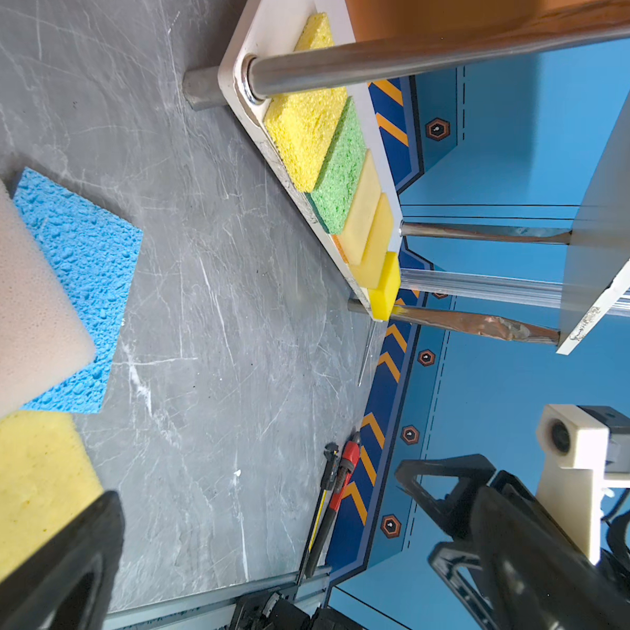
**Question:** If the photo were a map with north at the top, would the yellow sponge at <6, 486> be north of the blue sponge at <90, 243>?
**Answer:** no

**Question:** If the picture loses rows of pixels from its top, does the blue sponge at <90, 243> outlast the yellow sponge at <6, 486>?
**Answer:** no

